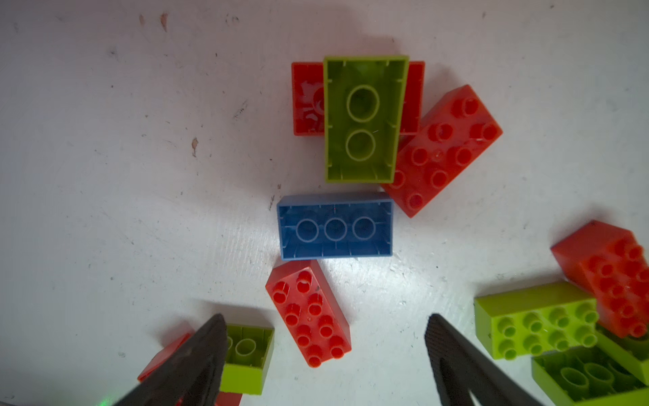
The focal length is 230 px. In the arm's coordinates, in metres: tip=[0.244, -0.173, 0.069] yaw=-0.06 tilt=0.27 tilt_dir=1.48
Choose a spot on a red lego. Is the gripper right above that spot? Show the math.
Red lego: pixel (298, 288)
Going straight down, the gripper lands at: (323, 259)
Error right in the image ≈ -0.016 m
Error up in the image ≈ -0.008 m
Image right, in the arm's axes = (cos(yaw), sin(yaw)) = (cos(-0.06), sin(-0.06)) = (0.998, -0.060)
Image up, in the arm's axes = (-sin(yaw), cos(yaw)) = (0.060, 0.998)
Move = error right × image right + error up × image up = -0.016 × (0.998, -0.060) + (-0.008) × (0.060, 0.998) = (-0.016, -0.007) m
New position = tip + move = (0.244, -0.173) + (-0.016, -0.007) = (0.228, -0.180) m
Distance to move = √((-0.016)² + (-0.007)²) = 0.017 m
Lined up (within 0.02 m)? 0.017 < 0.02, so yes
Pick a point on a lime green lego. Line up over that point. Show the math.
Lime green lego: pixel (363, 81)
Going straight down, the gripper lands at: (323, 259)
Error right in the image ≈ 0.016 m
Error up in the image ≈ 0.094 m
Image right, in the arm's axes = (cos(yaw), sin(yaw)) = (cos(-0.06), sin(-0.06)) = (0.998, -0.060)
Image up, in the arm's axes = (-sin(yaw), cos(yaw)) = (0.060, 0.998)
Move = error right × image right + error up × image up = 0.016 × (0.998, -0.060) + 0.094 × (0.060, 0.998) = (0.022, 0.093) m
New position = tip + move = (0.244, -0.173) + (0.022, 0.093) = (0.266, -0.080) m
Distance to move = √(0.022² + 0.093²) = 0.096 m
Lined up already (within 0.02 m)? 0.096 ≥ 0.02, so no
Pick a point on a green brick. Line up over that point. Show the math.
Green brick: pixel (535, 320)
Going straight down, the gripper lands at: (323, 259)
Error right in the image ≈ 0.131 m
Error up in the image ≈ -0.028 m
Image right, in the arm's axes = (cos(yaw), sin(yaw)) = (cos(-0.06), sin(-0.06)) = (0.998, -0.060)
Image up, in the arm's axes = (-sin(yaw), cos(yaw)) = (0.060, 0.998)
Move = error right × image right + error up × image up = 0.131 × (0.998, -0.060) + (-0.028) × (0.060, 0.998) = (0.129, -0.036) m
New position = tip + move = (0.244, -0.173) + (0.129, -0.036) = (0.373, -0.209) m
Distance to move = √(0.129² + (-0.036)²) = 0.134 m
Lined up already (within 0.02 m)? 0.134 ≥ 0.02, so no
